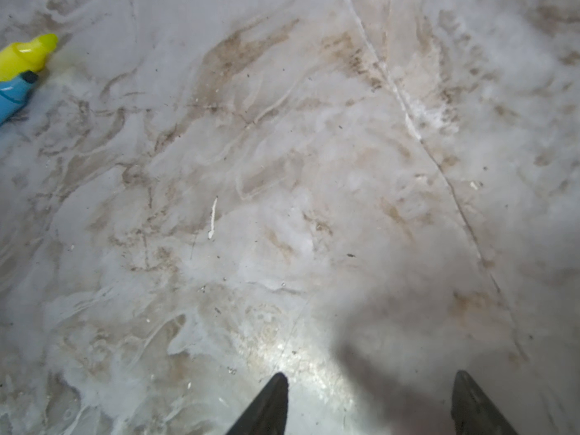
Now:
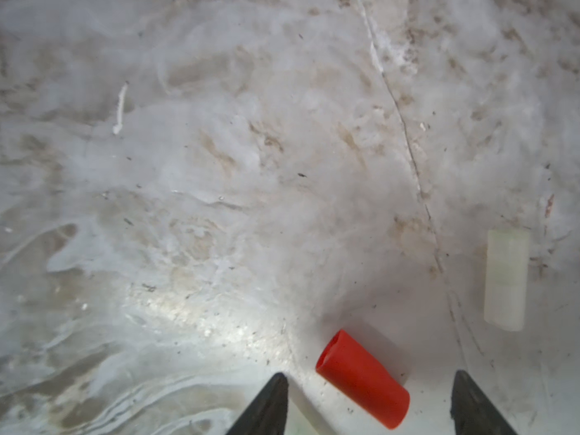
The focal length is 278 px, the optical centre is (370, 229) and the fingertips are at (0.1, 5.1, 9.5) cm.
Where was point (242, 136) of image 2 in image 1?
[297, 225]
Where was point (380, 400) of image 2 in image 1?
out of view
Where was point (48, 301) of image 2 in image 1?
[168, 379]
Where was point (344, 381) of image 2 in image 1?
out of view
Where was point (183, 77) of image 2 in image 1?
[253, 184]
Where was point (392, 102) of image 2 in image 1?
[434, 167]
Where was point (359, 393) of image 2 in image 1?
out of view
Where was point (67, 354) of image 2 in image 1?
[177, 428]
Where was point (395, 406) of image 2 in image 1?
out of view
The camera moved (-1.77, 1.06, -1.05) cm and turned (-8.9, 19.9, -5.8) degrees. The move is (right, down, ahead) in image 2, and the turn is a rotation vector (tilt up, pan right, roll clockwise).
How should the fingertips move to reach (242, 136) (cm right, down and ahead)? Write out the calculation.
Match in image 1: (297, 225)
Lens distortion: small
Corrected for the turn = (297, 225) rotated by (8.9, -19.9, 5.8) degrees = (179, 162)
Disparity in x = 179 − 242 = -63 px
Pixels from centre = 179 − 370 = -191 px
Depth = (focal length × move right − pixels from centre × move ahead) / disparity = (278 × (-1.77) − (-191) × (-1.05)) / (-63) = (-492.06 − 200.55) / (-63) = -692.61 / (-63) = 11.0 cm
Right of the camera ≈ -5.1 cm
Down from the camera ≈ -3.4 cm
Offset = (right, down, depth) − fingertips = (-5.1, -3.4, 11.0) − (0.1, 5.1, 9.5) = (-5.2, -8.5, 1.5) cm
Would the fingertips close on that exact spot? no
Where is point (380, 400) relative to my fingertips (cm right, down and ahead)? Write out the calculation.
Match in image 1: out of view, so can't triangulate
Depth by eye ≈ 11.0 cm
Right of the camera ≈ 0.4 cm
Down from the camera ≈ 6.3 cm
Offset = (right, down, depth) − fingertips = (0.4, 6.3, 11.0) − (0.1, 5.1, 9.5) = (0.3, 1.2, 1.5) cm
Would the fingertips close on that exact spot? maybe
